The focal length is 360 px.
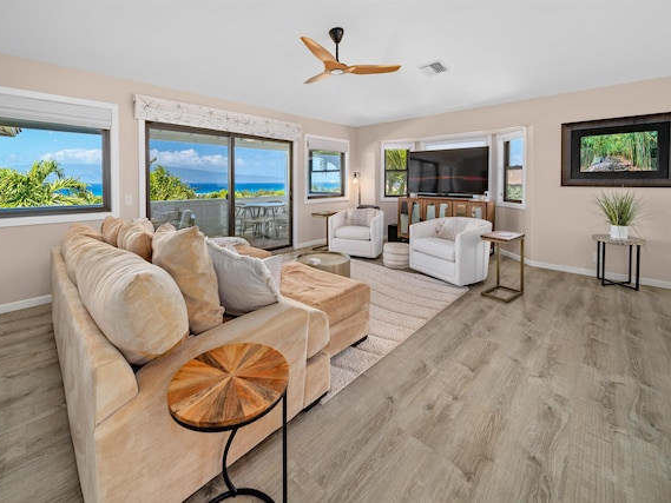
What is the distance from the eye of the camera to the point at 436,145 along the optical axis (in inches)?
275

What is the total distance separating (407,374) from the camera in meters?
2.38

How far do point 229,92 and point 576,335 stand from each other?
4.79 meters

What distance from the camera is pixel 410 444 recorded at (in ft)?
5.72

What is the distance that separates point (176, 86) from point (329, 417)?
433cm

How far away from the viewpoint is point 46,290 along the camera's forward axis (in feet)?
11.9

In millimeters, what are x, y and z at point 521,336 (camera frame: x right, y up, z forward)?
(1498, -686, 2980)

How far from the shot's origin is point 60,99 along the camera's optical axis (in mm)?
3543

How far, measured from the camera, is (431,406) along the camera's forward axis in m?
2.04

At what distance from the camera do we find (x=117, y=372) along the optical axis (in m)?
1.14

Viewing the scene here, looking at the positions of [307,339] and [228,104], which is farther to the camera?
[228,104]

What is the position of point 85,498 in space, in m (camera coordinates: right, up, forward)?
(-0.93, -0.92, 1.31)

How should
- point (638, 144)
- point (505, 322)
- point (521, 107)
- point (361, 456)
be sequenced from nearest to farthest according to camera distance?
1. point (361, 456)
2. point (505, 322)
3. point (638, 144)
4. point (521, 107)

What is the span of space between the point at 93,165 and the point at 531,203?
5.77 m

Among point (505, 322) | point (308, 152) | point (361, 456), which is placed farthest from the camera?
point (308, 152)

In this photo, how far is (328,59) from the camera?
11.0 ft

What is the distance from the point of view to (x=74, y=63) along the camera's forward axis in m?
3.53

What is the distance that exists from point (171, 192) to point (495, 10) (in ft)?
13.8

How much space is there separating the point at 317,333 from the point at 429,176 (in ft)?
17.6

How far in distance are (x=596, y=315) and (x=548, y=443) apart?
88.3 inches

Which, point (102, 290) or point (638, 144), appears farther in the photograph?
point (638, 144)

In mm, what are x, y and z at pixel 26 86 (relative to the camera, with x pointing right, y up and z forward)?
(-2958, 1578, 3349)
